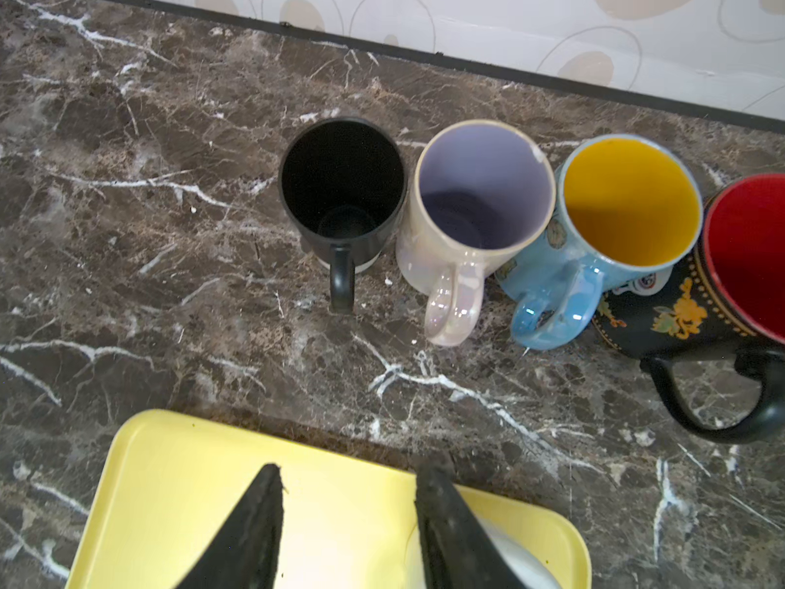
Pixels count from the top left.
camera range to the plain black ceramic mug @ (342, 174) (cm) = 28
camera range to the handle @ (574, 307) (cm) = 20
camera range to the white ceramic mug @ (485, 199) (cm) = 26
